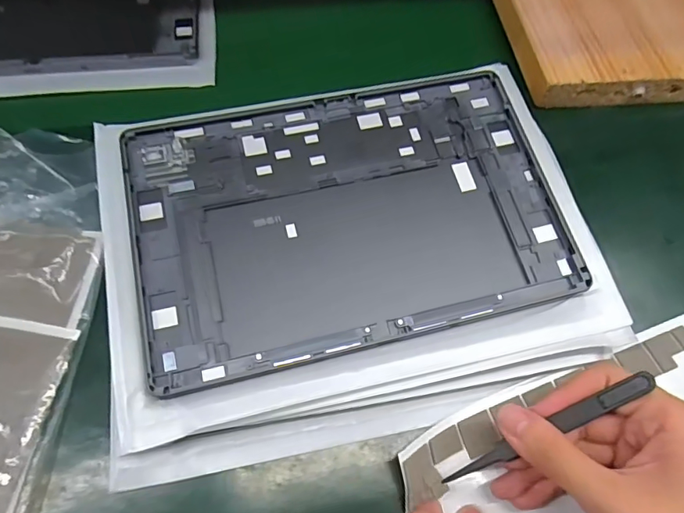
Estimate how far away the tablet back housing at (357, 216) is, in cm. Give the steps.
Opposite edges: (133, 267), (548, 183)
Actual span ≈ 26.2 cm
Span in the image = sqrt((548 - 133)^2 + (267 - 183)^2) = 423 px
Focal length ≈ 490 px
Depth = focal length * actual span / span in the image = 490 * 26.2 / 423 = 30.3 cm
